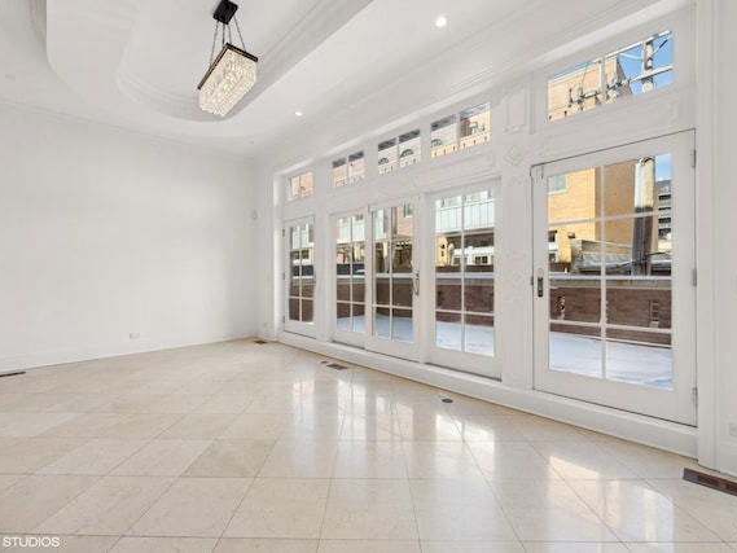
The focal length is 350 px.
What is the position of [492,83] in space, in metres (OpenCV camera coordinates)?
(1.16, -1.80, 3.23)

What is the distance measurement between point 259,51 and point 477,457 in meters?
4.30

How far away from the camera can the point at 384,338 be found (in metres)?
4.47

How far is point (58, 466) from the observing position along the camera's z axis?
7.25 ft

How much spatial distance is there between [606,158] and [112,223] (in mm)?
6211

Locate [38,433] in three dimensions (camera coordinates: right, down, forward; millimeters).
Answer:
(-2552, 1211, 2678)

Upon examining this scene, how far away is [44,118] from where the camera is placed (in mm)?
4665

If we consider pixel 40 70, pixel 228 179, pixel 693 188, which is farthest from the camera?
pixel 228 179

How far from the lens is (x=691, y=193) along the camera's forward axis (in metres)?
2.35

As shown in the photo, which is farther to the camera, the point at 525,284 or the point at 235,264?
the point at 235,264

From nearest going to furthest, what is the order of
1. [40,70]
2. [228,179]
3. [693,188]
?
[693,188] → [40,70] → [228,179]

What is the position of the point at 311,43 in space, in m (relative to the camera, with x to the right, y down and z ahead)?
(-0.53, -2.16, 3.21)

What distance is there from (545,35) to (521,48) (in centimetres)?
20

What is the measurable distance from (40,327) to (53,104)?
293 cm

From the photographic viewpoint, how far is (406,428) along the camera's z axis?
2.77 metres

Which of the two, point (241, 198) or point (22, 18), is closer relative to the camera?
point (22, 18)

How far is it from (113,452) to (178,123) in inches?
170

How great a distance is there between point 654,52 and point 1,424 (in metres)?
5.81

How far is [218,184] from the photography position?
20.5 feet

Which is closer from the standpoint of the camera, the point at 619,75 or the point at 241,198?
the point at 619,75

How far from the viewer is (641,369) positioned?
2.59 meters

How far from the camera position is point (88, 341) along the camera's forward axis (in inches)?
195

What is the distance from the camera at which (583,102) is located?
9.22 feet
